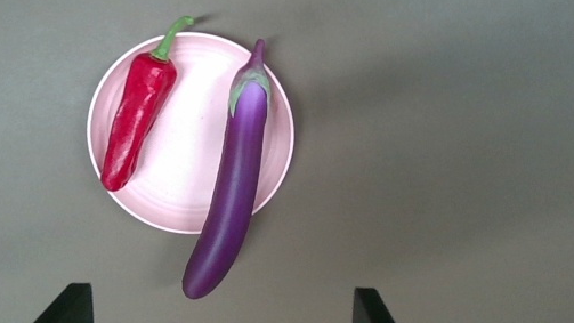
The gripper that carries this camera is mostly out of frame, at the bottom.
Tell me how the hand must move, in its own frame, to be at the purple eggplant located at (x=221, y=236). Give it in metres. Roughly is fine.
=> left 0.02 m, down 0.04 m and forward 0.24 m
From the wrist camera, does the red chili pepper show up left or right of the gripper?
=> left
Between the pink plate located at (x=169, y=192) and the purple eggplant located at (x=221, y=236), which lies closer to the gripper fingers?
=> the purple eggplant
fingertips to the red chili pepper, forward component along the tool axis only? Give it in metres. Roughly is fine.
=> approximately 0.24 m
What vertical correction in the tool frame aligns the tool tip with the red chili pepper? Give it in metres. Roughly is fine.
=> up 0.10 m
